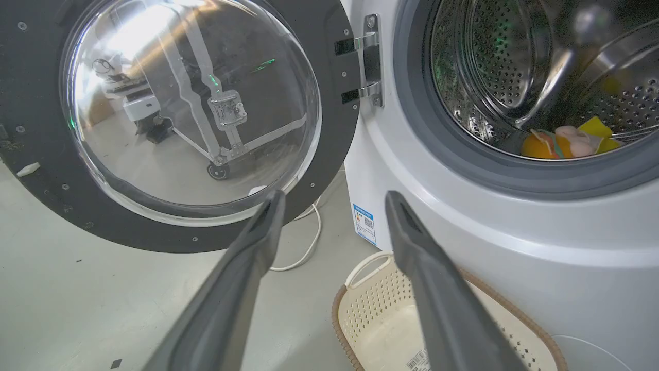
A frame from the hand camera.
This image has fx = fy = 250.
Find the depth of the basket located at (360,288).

47.9 cm

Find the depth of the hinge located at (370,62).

40.5 cm

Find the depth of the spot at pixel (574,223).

29.1 cm

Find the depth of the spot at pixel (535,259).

33.4 cm

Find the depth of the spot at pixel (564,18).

46.6 cm

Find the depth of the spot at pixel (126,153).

31.7 cm

